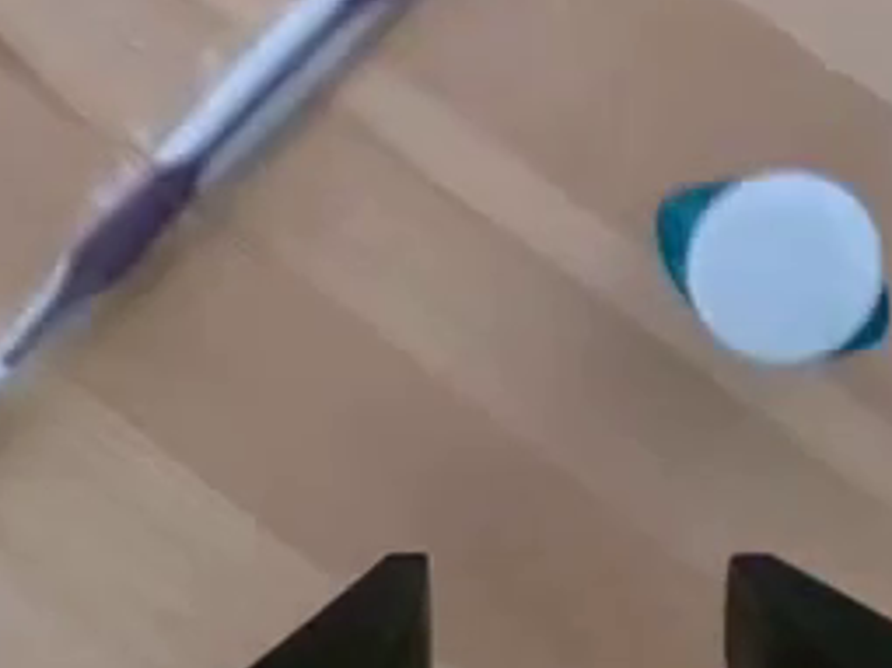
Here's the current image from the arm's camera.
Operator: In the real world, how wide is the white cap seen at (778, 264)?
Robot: roughly 22 millimeters
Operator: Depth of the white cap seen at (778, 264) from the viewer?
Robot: roughly 133 millimeters
